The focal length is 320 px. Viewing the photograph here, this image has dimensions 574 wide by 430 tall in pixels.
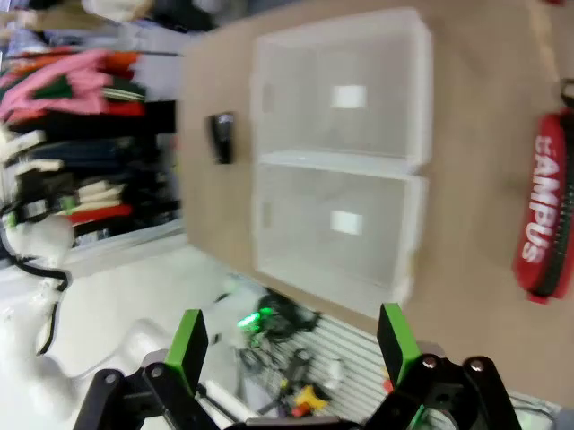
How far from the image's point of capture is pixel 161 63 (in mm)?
2593

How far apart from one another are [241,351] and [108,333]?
0.882 m

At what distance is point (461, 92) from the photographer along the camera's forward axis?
0.367 m

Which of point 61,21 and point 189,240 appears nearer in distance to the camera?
point 189,240

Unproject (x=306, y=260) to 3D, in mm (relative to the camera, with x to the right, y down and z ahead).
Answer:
(35, 78, 628)

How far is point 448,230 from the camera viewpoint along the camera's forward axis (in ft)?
1.389

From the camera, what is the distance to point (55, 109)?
129.0 centimetres

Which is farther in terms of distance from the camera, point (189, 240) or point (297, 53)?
point (189, 240)

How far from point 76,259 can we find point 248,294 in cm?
129.7

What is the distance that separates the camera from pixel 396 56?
1.363 feet

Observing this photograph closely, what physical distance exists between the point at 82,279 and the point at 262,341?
3.674 feet

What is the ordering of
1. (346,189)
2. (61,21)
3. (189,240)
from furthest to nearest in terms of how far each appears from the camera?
1. (61,21)
2. (189,240)
3. (346,189)

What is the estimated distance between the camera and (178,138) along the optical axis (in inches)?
34.79

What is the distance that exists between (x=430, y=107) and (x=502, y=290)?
27.5cm

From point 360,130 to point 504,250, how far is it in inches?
11.02

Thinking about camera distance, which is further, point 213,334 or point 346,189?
point 213,334

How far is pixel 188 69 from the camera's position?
0.790 m

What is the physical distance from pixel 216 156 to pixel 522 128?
597 millimetres

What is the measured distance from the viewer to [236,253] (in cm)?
78.9

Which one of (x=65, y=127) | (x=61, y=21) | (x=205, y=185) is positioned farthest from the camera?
(x=61, y=21)

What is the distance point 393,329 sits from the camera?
0.385ft

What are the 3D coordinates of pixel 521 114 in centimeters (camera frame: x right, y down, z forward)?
(29.1, -13.2, 31.7)

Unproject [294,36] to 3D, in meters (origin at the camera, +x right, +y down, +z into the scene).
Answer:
(0.011, -0.295, 0.466)
